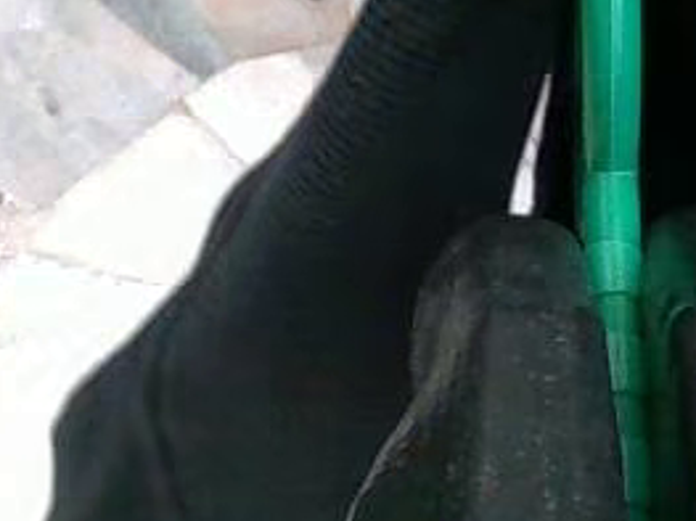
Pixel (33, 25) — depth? Roughly 113.6 centimetres.
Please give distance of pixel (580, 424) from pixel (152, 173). ~101.2 centimetres
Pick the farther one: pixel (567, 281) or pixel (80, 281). My answer is pixel (80, 281).
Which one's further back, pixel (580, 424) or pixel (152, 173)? Pixel (152, 173), I'd say.
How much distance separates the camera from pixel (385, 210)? Around 11.8 centimetres.
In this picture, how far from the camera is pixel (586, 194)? Somewhere near 9.9 centimetres.
